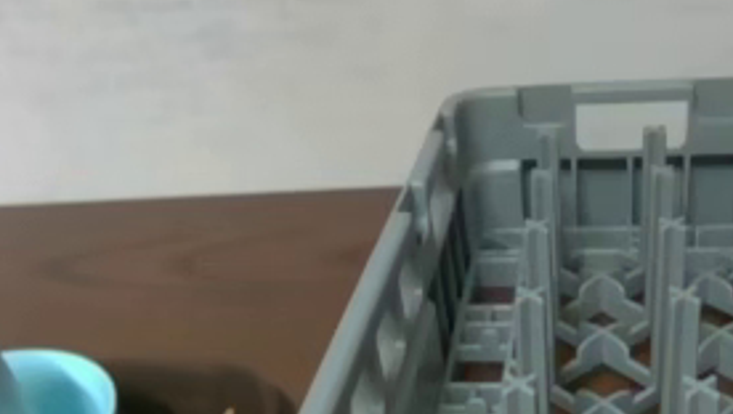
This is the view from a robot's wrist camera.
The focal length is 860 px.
> Can you measure pixel [211, 134] to pixel [468, 362]?
a) 0.302 meters
b) 0.150 meters
a
> Is pixel [115, 83] more remote from the camera than pixel [535, 184]?
a) No
b) Yes
b
> Please determine whether pixel [128, 86] is closer to the camera than pixel [434, 253].
a) No
b) Yes
a
